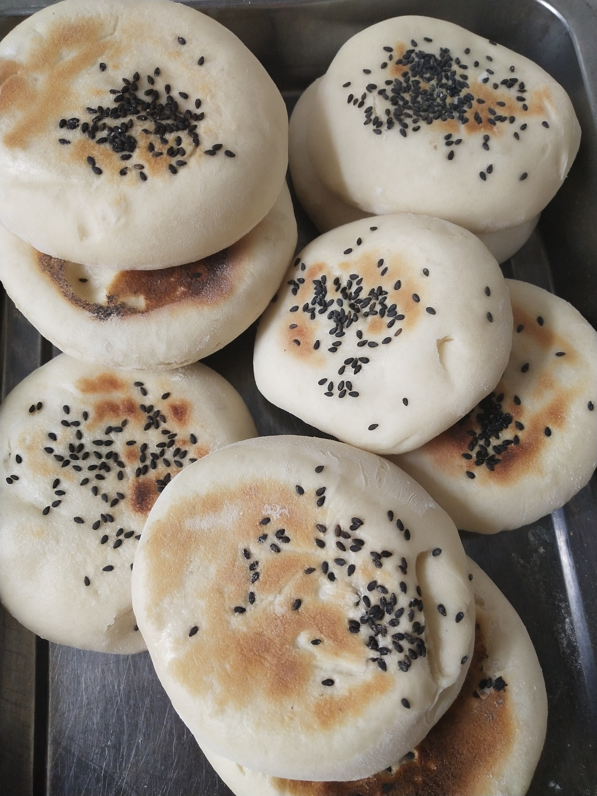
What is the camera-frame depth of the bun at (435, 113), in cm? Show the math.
Edge pixels: (309, 130), (580, 130)
True size across the view ≈ 10.2 cm
Apparent size = 580 − 309 = 271 px
Focal length ≈ 690 px
Distance from the camera = focal length × true size / apparent size = 690 × 10.2 / 271 = 26.0 cm
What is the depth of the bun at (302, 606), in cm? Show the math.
Edge pixels: (300, 435), (300, 780)
True size across the view ≈ 10.1 cm
Apparent size = 780 − 435 = 345 px
Distance from the camera = focal length × true size / apparent size = 690 × 10.1 / 345 = 20.2 cm
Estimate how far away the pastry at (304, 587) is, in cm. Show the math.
Edge pixels: (304, 436), (304, 781)
True size across the view ≈ 10.1 cm
Apparent size = 781 − 436 = 345 px
Distance from the camera = focal length × true size / apparent size = 690 × 10.1 / 345 = 20.2 cm
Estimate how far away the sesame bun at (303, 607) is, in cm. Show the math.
Edge pixels: (303, 437), (303, 780)
True size across the view ≈ 10.1 cm
Apparent size = 780 − 437 = 343 px
Distance from the camera = focal length × true size / apparent size = 690 × 10.1 / 343 = 20.3 cm
